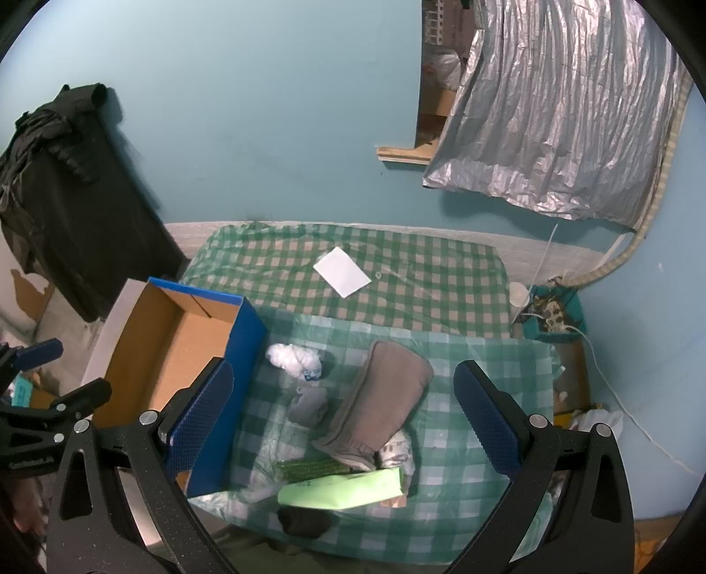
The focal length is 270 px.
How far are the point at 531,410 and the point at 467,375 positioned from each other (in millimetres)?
404

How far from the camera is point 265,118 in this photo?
0.656 meters

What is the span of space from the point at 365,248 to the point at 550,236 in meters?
0.760

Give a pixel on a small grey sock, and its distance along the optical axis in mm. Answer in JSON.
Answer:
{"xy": [309, 406], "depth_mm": 356}

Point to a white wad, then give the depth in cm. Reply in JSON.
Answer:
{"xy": [293, 360], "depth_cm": 38.7}

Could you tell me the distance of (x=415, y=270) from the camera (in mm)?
926

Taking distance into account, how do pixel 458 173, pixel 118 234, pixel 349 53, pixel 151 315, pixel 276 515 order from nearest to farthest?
pixel 276 515 → pixel 151 315 → pixel 349 53 → pixel 458 173 → pixel 118 234

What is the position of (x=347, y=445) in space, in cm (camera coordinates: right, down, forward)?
(0.6, 20.1, 30.0)

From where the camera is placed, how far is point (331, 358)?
1.425 ft

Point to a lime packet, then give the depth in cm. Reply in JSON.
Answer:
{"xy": [344, 488], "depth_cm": 28.7}

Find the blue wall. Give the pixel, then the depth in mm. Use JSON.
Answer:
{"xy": [264, 132], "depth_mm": 697}

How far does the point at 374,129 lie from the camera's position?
0.658 meters

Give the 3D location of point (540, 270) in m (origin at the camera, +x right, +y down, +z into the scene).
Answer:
(0.913, -0.072, 1.010)

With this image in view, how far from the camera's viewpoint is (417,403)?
38.3 centimetres

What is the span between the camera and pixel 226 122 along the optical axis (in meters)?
0.663

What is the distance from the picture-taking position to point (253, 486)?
317 mm

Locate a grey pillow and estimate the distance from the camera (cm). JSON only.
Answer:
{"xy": [379, 406], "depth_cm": 34.2}

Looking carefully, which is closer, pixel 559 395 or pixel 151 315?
pixel 151 315

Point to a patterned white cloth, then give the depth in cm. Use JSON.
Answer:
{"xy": [399, 450], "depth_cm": 30.4}

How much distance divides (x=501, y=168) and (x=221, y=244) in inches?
41.71

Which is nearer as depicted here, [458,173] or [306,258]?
[458,173]

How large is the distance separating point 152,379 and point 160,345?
0.072 meters

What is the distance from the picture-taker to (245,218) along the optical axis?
103.6 centimetres
